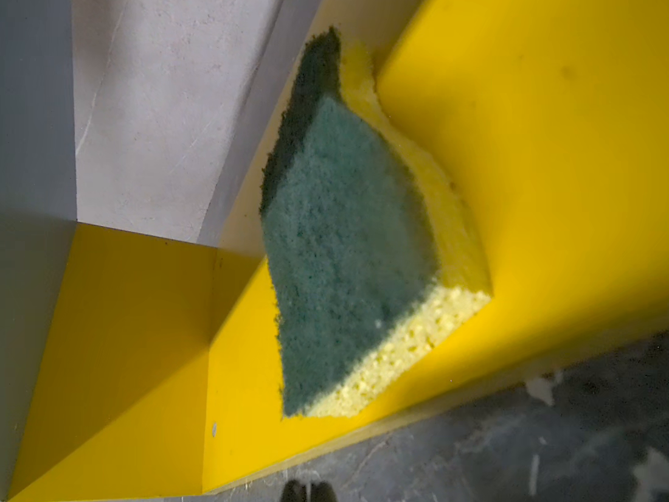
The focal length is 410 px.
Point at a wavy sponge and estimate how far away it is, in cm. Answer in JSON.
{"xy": [370, 241], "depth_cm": 9.2}
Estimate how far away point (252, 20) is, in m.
0.375
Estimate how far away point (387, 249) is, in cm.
8.6
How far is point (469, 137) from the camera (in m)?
0.098
